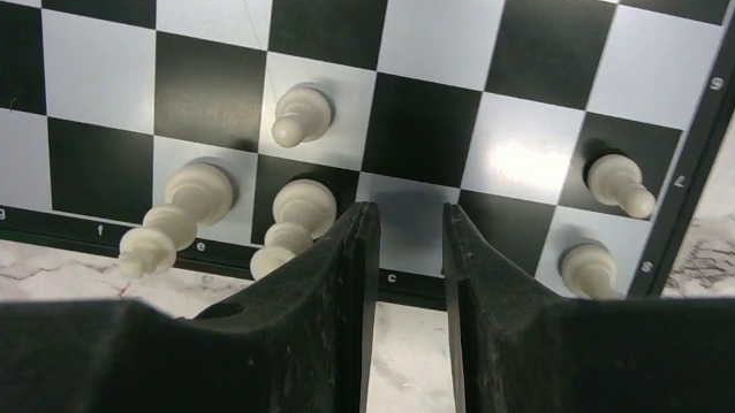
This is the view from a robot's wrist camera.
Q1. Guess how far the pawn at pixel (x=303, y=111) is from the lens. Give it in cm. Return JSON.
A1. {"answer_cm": 13.9}

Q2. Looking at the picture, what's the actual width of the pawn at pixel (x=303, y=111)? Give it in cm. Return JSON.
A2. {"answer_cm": 1.5}

